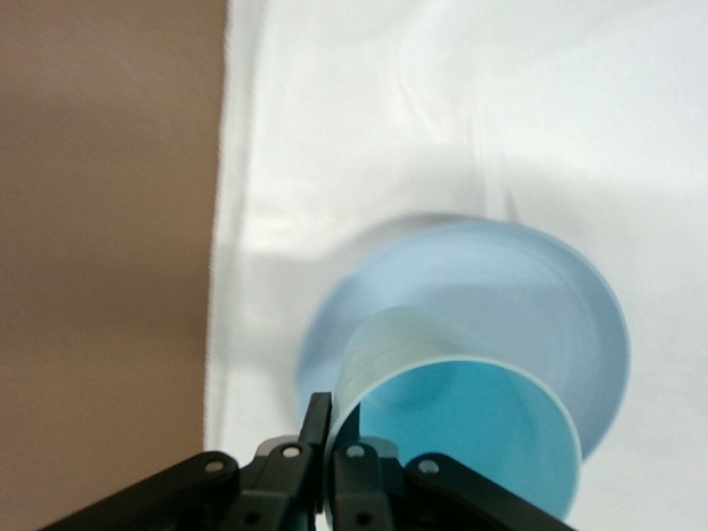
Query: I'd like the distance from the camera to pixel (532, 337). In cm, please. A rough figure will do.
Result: 27 centimeters.
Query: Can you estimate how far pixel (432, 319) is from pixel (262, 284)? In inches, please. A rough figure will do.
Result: 4 inches.
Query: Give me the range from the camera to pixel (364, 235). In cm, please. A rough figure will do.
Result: 26 centimeters.
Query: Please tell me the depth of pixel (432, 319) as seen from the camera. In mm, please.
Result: 244 millimeters.
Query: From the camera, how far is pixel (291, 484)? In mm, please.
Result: 100 millimeters.
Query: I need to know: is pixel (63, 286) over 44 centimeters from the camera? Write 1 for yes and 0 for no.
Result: 0
